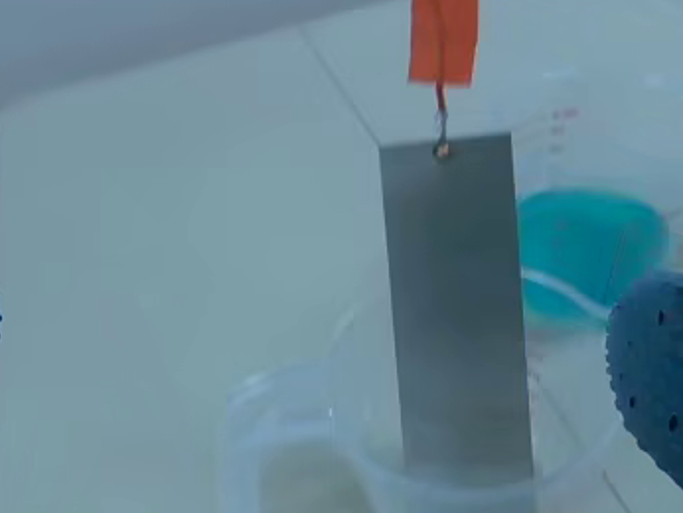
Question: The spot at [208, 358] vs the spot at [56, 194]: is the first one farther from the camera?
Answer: No.

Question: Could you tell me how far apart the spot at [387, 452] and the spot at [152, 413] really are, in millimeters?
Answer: About 105 mm, straight-line.

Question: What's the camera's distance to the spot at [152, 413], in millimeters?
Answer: Around 339 mm.

